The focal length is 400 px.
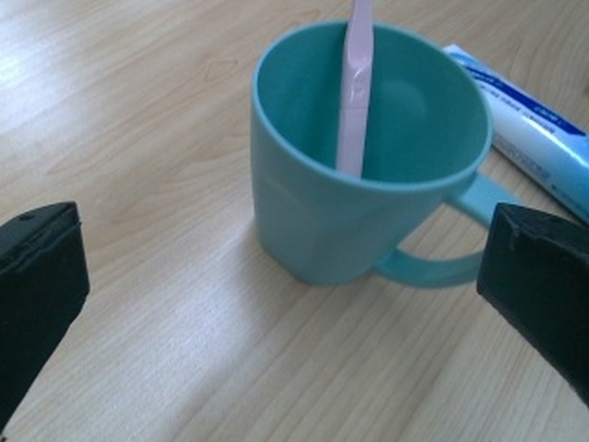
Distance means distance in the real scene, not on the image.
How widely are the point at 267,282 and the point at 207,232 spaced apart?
0.044m

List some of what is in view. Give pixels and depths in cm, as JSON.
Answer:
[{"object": "mug", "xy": [346, 194], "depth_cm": 13.0}]

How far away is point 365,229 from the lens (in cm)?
14.9

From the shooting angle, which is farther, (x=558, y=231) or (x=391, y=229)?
(x=391, y=229)

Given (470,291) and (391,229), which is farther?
(470,291)

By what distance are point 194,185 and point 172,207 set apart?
20 millimetres

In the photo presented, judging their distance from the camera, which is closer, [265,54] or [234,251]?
[265,54]

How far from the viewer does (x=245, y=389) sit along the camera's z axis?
18.4cm

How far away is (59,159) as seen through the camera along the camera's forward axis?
9.14 inches

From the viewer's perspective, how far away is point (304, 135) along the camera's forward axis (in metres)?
0.207

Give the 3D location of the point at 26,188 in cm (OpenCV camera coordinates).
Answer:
(-15.6, -1.9, 21.9)

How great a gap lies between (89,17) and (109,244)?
207 mm

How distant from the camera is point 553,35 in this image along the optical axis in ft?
1.200

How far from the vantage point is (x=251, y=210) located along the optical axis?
0.764 feet

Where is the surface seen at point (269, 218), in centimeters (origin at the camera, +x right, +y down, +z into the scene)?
(-1.1, -0.1, 17.9)

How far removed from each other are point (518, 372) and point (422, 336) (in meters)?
0.049

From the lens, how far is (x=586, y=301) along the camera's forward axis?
0.067m

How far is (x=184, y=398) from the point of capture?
17.7 cm
